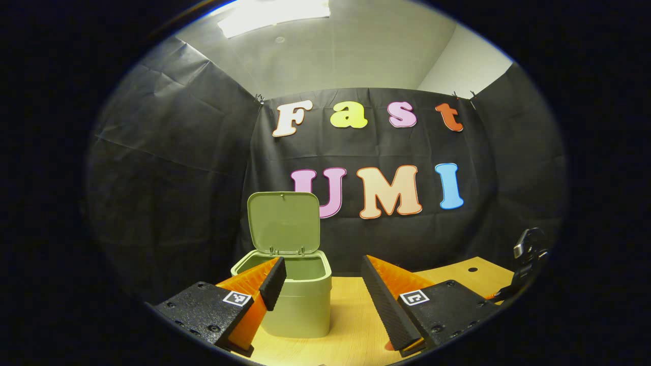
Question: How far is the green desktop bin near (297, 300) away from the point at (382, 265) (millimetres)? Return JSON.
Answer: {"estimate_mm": 210}

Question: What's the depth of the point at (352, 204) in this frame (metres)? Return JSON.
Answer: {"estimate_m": 0.796}

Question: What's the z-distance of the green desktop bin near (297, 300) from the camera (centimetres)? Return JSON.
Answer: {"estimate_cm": 21.4}

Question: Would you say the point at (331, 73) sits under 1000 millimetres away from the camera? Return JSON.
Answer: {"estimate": false}

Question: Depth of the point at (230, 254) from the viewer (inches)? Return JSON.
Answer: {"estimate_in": 28.6}

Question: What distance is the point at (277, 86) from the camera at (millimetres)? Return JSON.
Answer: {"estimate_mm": 1868}

